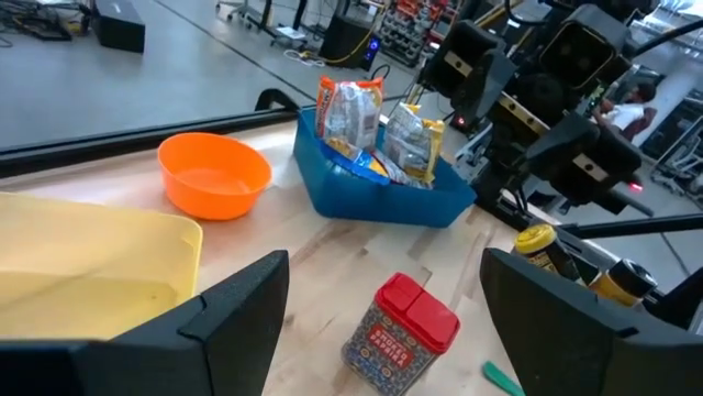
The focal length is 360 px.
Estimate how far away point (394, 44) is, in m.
4.928
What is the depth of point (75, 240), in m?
0.257
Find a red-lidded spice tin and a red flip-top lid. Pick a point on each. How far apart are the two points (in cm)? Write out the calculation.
Red-lidded spice tin: at (403, 336), depth ≈ 26.5 cm
Red flip-top lid: at (415, 309), depth ≈ 27.1 cm
Gap across the image ≈ 2.1 cm
Depth gap = 27.1 - 26.5 = 0.6 cm
Total distance = √(gap across the image² + depth gap²) = √(2.1² + 0.6²) = 2.2 cm
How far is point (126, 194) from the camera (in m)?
0.361
